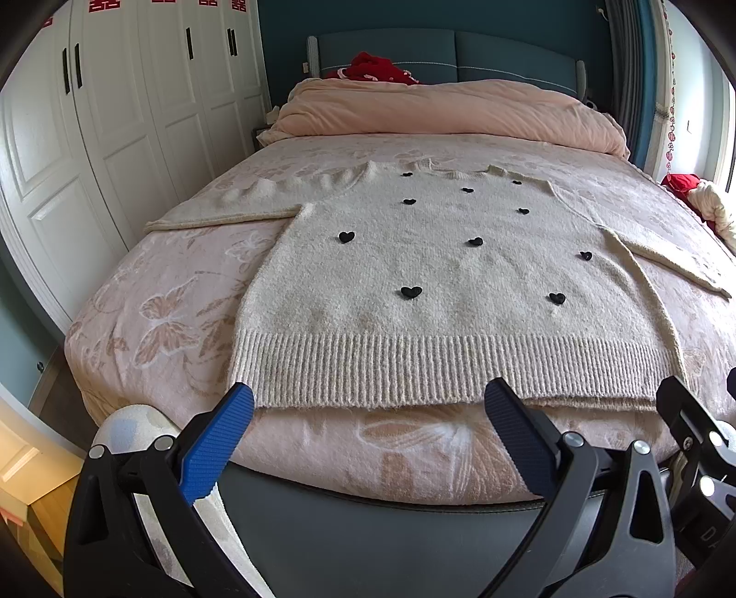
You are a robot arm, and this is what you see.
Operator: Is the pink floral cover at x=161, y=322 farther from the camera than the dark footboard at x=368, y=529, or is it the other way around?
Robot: The pink floral cover.
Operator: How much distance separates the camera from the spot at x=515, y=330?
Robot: 235 millimetres.
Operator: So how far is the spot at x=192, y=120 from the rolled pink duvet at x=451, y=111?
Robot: 1290 millimetres.
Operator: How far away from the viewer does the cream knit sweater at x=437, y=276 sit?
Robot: 295 millimetres.
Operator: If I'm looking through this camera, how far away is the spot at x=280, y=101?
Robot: 1710 millimetres.
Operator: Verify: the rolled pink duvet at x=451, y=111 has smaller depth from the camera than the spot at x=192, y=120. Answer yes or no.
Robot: Yes.
